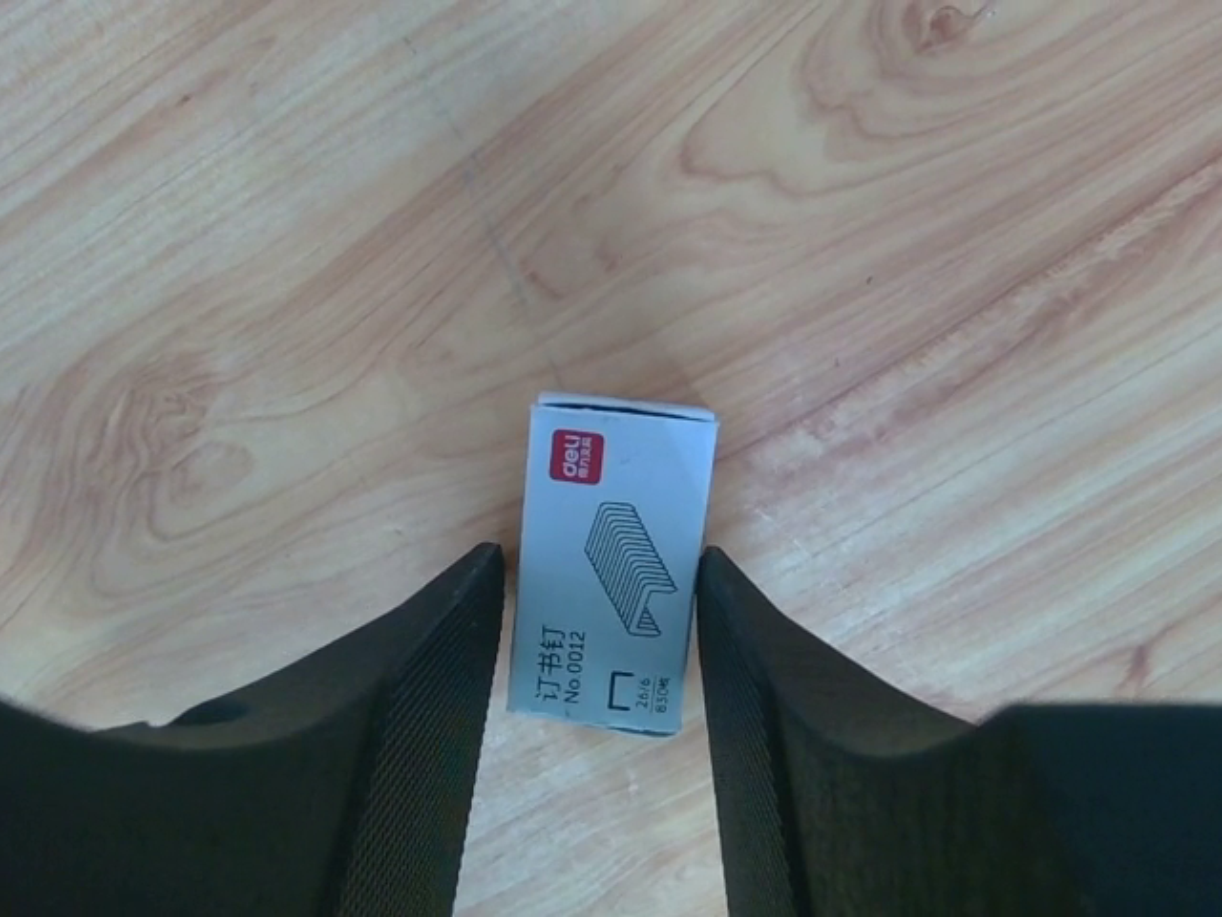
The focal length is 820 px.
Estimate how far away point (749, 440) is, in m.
0.151
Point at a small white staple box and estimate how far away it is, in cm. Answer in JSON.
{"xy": [623, 497], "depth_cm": 13.5}
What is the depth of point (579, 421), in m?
0.134
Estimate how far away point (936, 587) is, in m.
0.155
